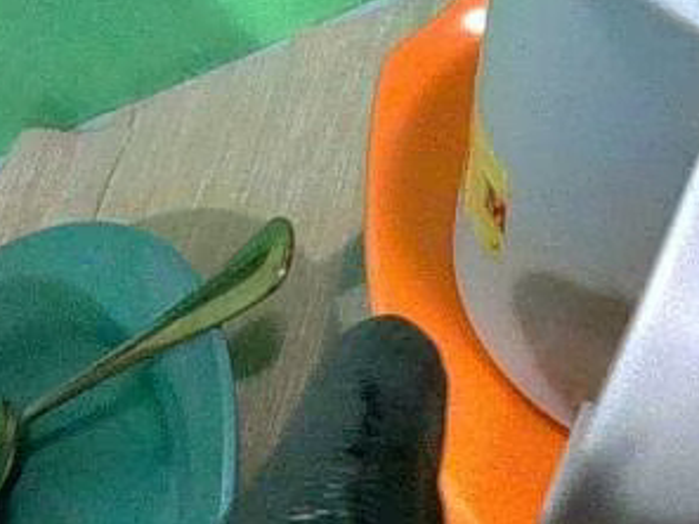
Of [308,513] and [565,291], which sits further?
[565,291]

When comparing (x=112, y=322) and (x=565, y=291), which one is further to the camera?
(x=112, y=322)

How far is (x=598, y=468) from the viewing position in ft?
0.237

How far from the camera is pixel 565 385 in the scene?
13.2 centimetres

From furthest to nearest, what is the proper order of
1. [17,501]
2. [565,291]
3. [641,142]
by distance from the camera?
[17,501] → [565,291] → [641,142]

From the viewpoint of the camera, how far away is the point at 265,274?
226 mm

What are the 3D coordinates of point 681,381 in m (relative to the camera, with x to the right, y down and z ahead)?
(0.025, 0.009, 0.069)

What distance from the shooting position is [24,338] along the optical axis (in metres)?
0.309

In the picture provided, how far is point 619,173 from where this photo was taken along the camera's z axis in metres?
0.096

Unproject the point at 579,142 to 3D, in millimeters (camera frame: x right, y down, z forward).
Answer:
(25, -13, 100)

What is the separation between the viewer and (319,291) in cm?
25.0

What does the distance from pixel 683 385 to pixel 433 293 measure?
0.280ft

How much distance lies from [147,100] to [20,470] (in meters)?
0.163

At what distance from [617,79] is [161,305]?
190 millimetres

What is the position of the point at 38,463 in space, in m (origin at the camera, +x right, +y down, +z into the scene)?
(-0.082, 0.055, 0.271)

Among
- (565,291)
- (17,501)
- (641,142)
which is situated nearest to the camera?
(641,142)

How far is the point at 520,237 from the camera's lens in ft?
0.406

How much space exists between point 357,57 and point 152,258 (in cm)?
9.1

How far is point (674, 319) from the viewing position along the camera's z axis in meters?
0.070

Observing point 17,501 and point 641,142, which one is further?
point 17,501

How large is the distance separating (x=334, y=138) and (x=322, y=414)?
223 millimetres

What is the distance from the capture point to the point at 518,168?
11.6 cm
